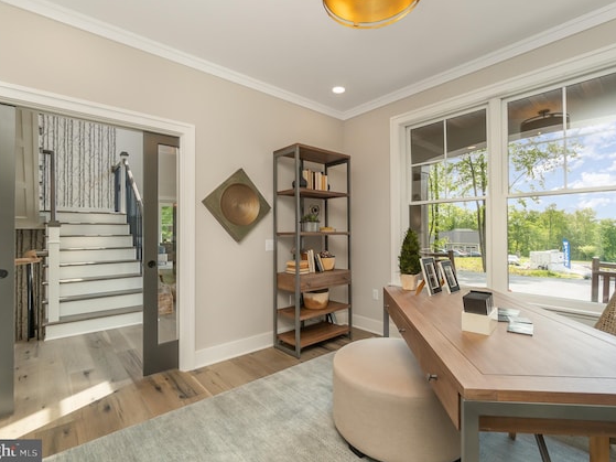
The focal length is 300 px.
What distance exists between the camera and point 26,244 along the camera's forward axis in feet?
11.9

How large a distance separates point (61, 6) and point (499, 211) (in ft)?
12.0

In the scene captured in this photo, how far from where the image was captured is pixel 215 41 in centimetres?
248

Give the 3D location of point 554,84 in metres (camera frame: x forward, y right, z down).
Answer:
(2.36, 2.00, -1.18)

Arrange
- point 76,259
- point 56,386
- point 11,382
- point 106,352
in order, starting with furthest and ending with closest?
point 76,259 → point 106,352 → point 56,386 → point 11,382

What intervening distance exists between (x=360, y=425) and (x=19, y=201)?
172 inches

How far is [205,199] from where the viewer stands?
279 cm

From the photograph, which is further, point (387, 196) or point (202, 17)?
point (387, 196)

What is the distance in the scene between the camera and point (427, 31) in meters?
2.28

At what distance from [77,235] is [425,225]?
15.3 ft

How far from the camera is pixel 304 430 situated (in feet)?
5.96

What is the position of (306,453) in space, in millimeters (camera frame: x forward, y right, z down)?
(1627, -3, 1196)

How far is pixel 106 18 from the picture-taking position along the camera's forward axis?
7.27 ft

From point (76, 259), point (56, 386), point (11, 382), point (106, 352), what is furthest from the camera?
point (76, 259)

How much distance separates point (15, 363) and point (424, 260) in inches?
146

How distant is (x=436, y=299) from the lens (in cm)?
189

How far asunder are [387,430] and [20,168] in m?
4.59

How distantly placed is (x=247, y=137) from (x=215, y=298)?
1619 millimetres

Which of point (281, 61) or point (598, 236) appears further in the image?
point (281, 61)

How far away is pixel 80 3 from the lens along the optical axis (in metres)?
2.07

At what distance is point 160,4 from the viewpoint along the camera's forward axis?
2.07 metres

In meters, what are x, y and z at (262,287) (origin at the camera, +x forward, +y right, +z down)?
(3.20, -0.47, 0.59)

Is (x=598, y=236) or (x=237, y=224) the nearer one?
(x=598, y=236)
